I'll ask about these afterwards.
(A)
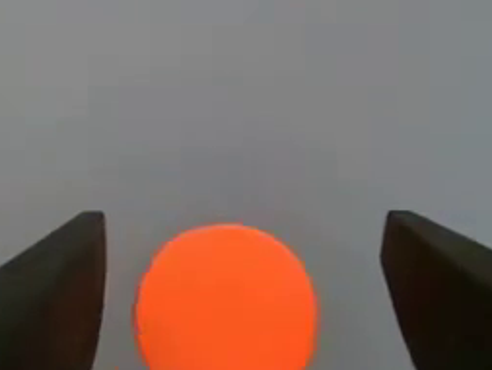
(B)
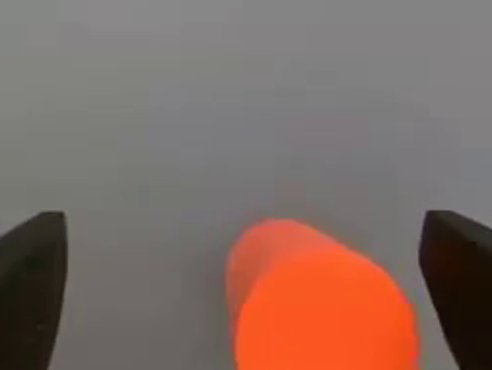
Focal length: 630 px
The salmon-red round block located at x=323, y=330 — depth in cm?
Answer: About 9.4 centimetres from the camera.
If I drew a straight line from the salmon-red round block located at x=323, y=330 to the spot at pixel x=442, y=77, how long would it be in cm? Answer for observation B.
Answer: About 9.0 centimetres.
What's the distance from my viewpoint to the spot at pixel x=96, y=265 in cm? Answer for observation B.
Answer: Around 15.4 centimetres.
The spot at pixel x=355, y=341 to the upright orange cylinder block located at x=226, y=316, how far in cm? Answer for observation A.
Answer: 7.2 centimetres or so.
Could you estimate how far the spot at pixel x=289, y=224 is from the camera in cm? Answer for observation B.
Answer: Depth: 14.5 centimetres.
